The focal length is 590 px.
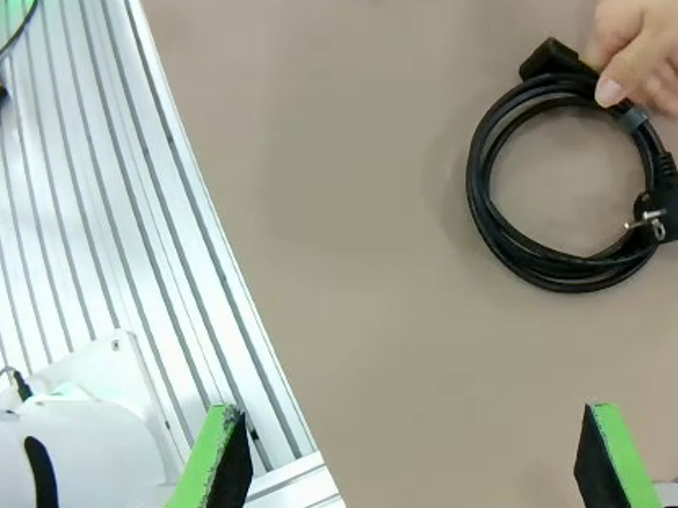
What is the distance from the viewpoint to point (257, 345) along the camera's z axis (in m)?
0.537

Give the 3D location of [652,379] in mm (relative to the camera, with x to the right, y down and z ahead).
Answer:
(205, 82, 344)

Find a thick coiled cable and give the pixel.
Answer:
(492,201)

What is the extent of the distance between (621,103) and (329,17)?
23.3 cm

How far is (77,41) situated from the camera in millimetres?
670

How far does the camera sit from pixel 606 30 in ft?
1.126

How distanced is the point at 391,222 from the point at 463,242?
5.0cm

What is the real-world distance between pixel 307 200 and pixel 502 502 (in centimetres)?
24.0

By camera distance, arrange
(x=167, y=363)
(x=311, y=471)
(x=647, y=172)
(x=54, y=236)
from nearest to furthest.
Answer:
(x=647, y=172), (x=311, y=471), (x=167, y=363), (x=54, y=236)

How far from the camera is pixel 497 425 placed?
0.353m

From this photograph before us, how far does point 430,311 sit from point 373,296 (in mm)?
39

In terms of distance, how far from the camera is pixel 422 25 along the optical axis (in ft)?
1.420

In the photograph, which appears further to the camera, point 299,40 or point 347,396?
point 299,40

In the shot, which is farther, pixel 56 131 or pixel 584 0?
pixel 56 131

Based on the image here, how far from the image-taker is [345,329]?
15.08 inches

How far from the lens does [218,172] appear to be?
42.5cm

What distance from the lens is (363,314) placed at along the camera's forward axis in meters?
0.384

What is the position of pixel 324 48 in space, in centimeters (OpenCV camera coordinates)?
(-1.3, -15.9, 43.9)
